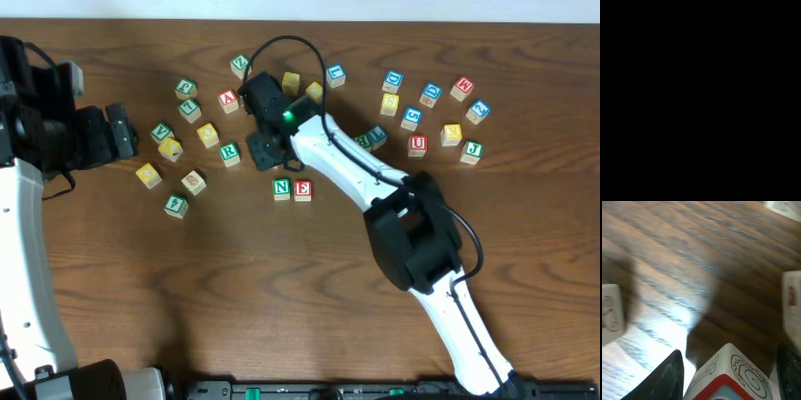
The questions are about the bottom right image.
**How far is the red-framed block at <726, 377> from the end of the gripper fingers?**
Around 2.5 centimetres to the red-framed block at <726, 377>.

